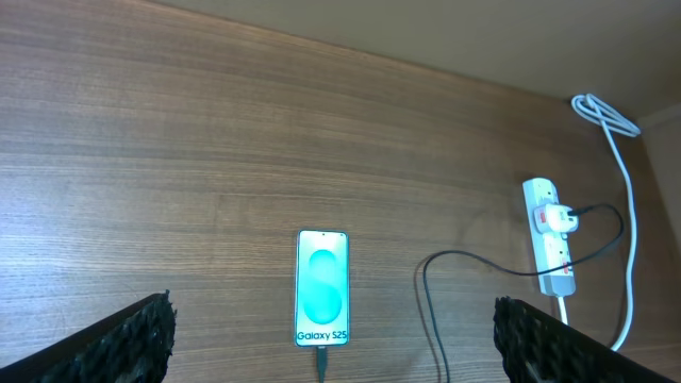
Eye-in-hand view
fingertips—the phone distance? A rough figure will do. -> about 37 centimeters
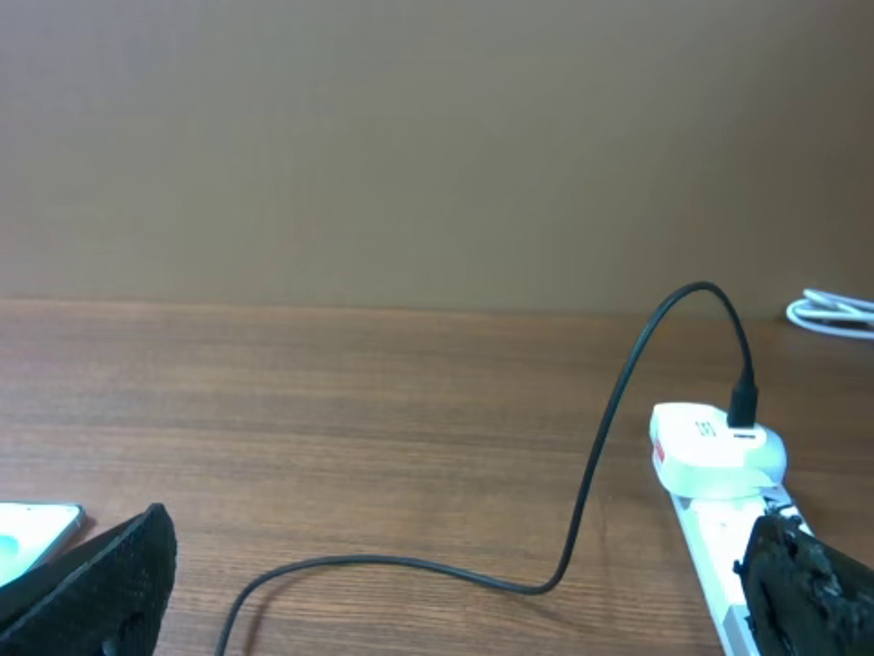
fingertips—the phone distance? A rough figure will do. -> about 36 centimeters
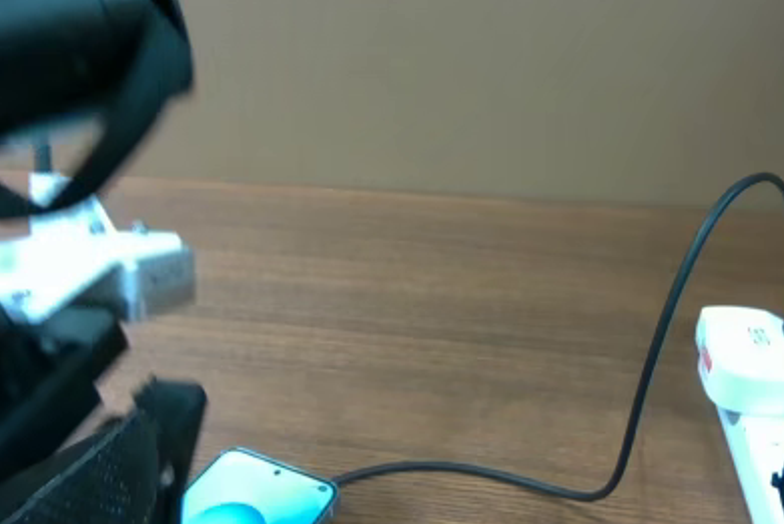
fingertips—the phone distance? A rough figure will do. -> about 24 centimeters
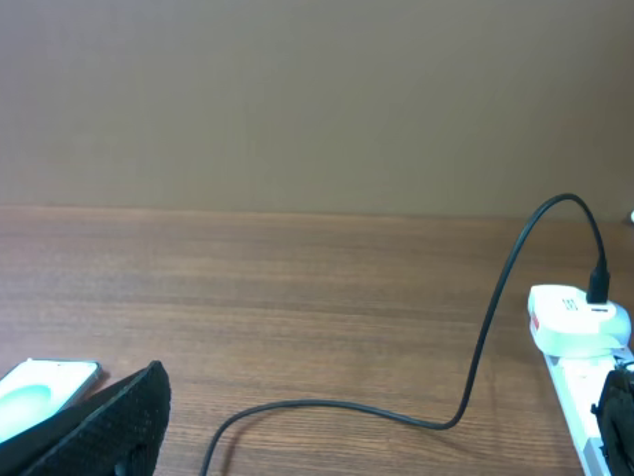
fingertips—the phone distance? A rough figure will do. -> about 36 centimeters
